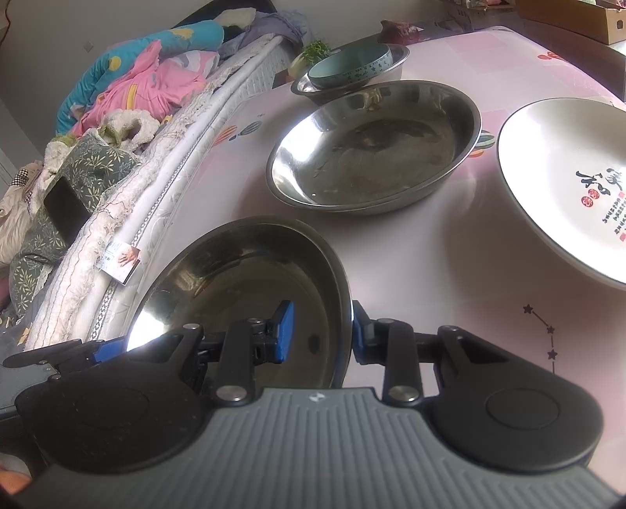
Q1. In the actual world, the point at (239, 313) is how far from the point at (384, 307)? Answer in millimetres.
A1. 94 mm or so.

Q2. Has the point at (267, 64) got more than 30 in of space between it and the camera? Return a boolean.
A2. True

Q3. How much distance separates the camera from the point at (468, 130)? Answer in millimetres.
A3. About 194 mm.

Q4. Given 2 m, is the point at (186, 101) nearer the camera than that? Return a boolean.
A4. True

